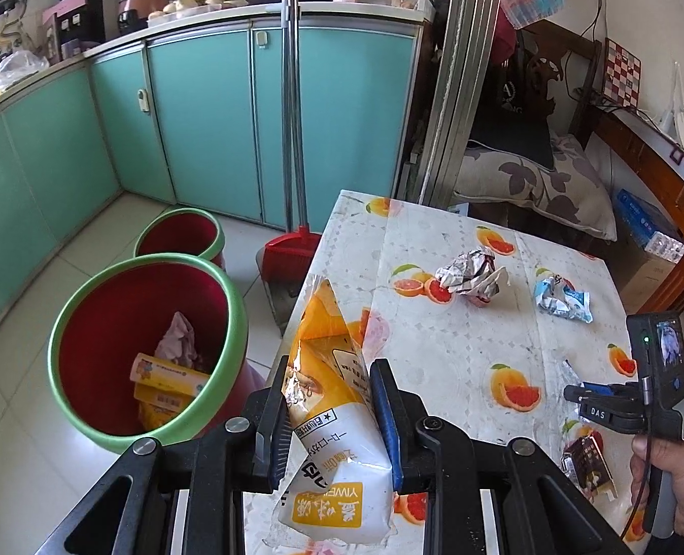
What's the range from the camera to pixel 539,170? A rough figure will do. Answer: about 25 inches
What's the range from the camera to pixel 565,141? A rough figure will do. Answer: about 30 inches
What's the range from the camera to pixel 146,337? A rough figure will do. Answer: about 16 inches
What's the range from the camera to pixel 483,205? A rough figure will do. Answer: about 31 inches
